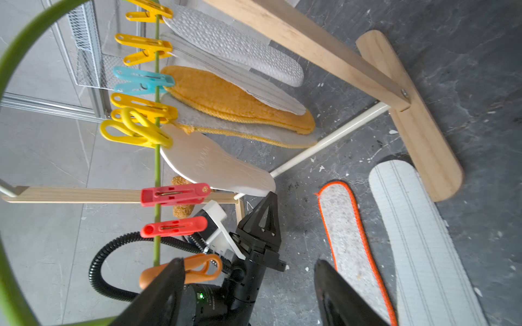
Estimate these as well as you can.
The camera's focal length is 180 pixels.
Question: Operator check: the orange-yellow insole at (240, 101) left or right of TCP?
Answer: left

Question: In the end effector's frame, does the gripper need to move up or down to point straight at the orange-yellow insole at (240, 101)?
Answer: up

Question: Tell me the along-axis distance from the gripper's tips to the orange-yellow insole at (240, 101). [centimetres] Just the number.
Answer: 19

